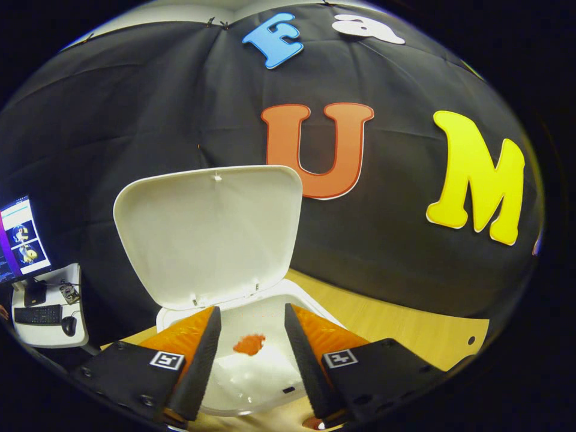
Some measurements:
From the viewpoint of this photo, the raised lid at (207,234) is 18.1 centimeters away.
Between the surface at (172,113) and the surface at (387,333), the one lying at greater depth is the surface at (172,113).
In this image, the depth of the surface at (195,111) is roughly 52.6 centimeters.
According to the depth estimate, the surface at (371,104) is 34.6 centimeters from the camera.
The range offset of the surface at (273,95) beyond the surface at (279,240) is 20.2 centimeters.
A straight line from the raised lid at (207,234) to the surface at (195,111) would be 60.9 centimeters long.
